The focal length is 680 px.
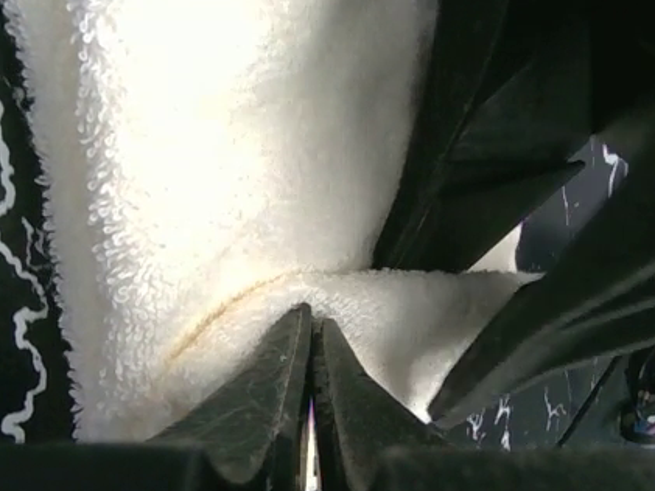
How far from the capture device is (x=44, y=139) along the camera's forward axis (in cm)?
10.2

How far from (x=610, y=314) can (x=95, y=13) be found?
0.366 ft

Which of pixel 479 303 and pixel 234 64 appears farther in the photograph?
pixel 479 303

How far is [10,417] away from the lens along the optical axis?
0.11m

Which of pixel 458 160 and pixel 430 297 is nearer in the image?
pixel 458 160

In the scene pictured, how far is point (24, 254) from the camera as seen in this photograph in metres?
0.11

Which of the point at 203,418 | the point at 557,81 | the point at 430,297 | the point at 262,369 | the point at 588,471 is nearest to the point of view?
the point at 588,471

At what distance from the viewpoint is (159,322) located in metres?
0.12

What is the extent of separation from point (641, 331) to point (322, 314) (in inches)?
2.85

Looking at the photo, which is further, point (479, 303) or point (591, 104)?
point (479, 303)

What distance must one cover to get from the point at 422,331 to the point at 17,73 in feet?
0.36

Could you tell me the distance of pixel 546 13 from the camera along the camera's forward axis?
12.5 cm

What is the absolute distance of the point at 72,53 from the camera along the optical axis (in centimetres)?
9.8

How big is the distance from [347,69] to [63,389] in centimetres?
8.3

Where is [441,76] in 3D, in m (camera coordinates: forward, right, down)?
(0.138, 0.023, -0.034)

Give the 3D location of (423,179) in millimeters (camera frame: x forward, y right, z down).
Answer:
(147, 21, -14)

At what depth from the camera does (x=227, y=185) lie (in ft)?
0.41

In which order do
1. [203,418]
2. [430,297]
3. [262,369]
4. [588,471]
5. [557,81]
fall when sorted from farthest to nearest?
[430,297]
[557,81]
[262,369]
[203,418]
[588,471]

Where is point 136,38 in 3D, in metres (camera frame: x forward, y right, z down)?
(0.103, -0.030, -0.032)

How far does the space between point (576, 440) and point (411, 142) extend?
0.29 m

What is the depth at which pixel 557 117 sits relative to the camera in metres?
0.15

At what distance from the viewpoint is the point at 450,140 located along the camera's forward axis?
13.8cm

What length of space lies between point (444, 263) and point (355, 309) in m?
0.03
